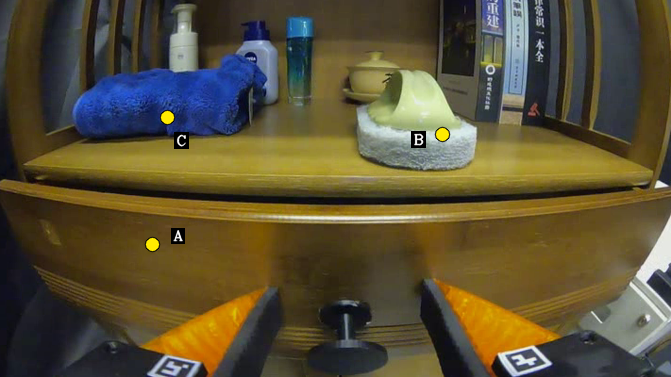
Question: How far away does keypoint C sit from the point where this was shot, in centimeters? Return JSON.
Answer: {"result_cm": 22.5}

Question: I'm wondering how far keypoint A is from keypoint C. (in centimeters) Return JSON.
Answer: {"result_cm": 14.1}

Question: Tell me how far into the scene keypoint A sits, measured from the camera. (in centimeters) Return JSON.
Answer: {"result_cm": 13.7}

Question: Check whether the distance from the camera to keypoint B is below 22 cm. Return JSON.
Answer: {"result": true}

